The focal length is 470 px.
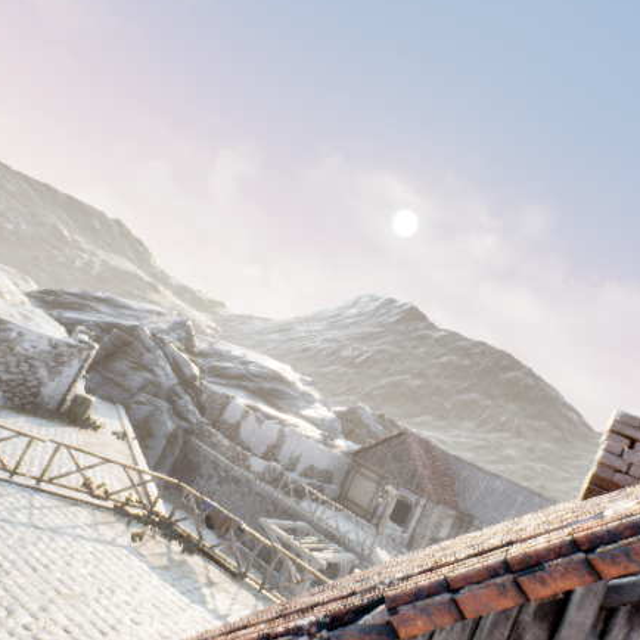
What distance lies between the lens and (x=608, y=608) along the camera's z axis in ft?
5.58

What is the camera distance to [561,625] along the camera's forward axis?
1743 mm

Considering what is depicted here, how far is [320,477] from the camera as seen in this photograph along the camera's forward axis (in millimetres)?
27812

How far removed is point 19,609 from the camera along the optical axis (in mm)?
7527

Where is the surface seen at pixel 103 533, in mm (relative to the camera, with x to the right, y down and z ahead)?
(-5097, 5174, 11360)

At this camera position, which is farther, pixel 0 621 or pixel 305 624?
pixel 0 621

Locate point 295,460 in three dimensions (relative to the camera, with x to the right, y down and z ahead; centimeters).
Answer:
(-127, 816, 2633)

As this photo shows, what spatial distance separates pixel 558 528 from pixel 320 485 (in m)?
26.7

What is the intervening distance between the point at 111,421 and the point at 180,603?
15.5 meters

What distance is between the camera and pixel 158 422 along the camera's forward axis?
27503 mm

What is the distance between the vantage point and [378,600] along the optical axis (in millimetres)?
1503

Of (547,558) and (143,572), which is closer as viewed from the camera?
(547,558)

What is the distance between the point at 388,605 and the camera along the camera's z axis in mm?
1468

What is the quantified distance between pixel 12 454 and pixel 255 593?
790 centimetres

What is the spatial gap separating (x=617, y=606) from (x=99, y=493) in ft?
45.3

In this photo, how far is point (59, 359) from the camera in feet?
63.1

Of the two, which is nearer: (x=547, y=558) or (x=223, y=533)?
(x=547, y=558)

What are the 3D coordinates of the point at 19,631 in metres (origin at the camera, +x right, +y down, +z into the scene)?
(-4.41, 4.68, 7.04)

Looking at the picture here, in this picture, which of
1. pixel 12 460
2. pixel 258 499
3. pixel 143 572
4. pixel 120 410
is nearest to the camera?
pixel 143 572

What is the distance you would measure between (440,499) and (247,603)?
17976mm

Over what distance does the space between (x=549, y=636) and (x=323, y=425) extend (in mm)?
38920

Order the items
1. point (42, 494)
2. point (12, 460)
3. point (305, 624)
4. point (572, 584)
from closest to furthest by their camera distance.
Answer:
point (572, 584), point (305, 624), point (42, 494), point (12, 460)

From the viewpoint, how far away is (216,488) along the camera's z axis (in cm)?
2584
